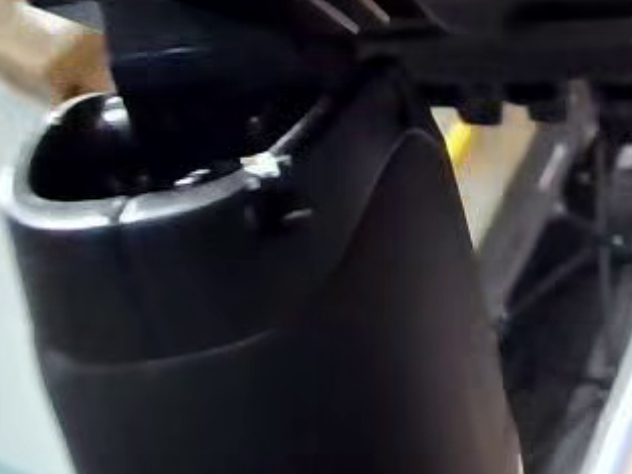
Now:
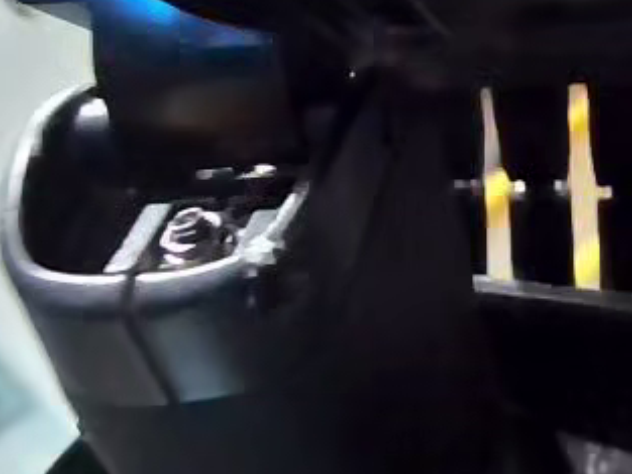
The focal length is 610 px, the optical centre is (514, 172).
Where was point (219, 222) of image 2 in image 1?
moved
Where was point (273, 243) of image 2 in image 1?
moved
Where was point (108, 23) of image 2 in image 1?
on the gripper
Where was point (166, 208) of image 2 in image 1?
moved
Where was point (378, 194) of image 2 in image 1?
on the gripper
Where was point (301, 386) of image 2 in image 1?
on the gripper
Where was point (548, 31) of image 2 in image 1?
on the gripper
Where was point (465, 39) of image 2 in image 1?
on the gripper
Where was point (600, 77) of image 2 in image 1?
on the gripper
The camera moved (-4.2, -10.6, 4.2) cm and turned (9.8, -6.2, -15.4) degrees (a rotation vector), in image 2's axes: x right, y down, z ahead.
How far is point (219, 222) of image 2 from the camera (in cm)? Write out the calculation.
Match in image 1: it moved, so can't triangulate
Depth ≈ 6.2 cm
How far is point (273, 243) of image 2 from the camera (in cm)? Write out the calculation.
Match in image 1: it moved, so can't triangulate
Depth ≈ 5.8 cm
